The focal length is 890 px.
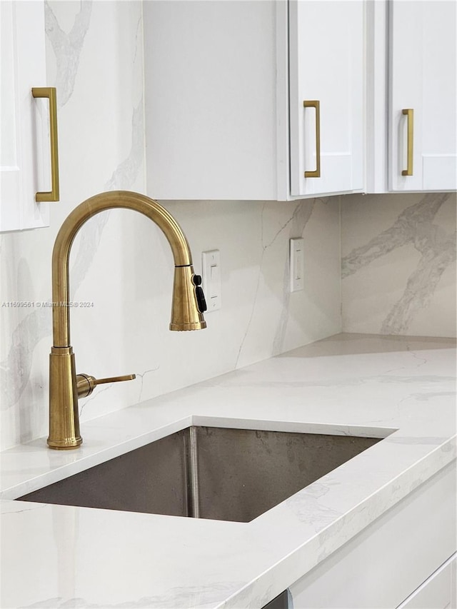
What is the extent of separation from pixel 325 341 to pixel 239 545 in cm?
144

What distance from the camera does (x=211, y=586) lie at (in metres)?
0.84

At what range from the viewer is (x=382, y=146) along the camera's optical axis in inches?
75.4

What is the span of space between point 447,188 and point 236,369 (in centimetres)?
61

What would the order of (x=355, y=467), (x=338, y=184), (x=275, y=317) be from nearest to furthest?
(x=355, y=467)
(x=338, y=184)
(x=275, y=317)

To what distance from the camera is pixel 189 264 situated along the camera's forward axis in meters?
1.24

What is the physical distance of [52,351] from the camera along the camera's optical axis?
4.36ft

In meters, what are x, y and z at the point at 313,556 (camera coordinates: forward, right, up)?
(0.97, 0.09, -0.28)

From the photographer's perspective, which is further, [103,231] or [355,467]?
[103,231]

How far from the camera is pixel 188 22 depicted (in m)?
1.59

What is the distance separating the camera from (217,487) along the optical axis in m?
1.54

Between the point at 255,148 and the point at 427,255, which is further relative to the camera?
the point at 427,255

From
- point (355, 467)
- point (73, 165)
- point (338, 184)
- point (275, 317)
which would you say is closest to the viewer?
point (355, 467)

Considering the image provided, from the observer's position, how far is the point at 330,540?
39.7 inches

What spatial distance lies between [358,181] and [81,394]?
31.7 inches

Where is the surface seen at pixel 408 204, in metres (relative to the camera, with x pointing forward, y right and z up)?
(2.38, 0.48, 0.27)

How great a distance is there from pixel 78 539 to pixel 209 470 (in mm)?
592

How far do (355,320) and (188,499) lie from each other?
1072 millimetres

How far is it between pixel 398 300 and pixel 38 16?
157 centimetres

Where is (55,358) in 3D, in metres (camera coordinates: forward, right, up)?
(1.32, -0.26, -0.08)

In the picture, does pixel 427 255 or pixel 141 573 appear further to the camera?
pixel 427 255

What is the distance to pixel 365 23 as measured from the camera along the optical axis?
1867mm

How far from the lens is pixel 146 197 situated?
49.7 inches
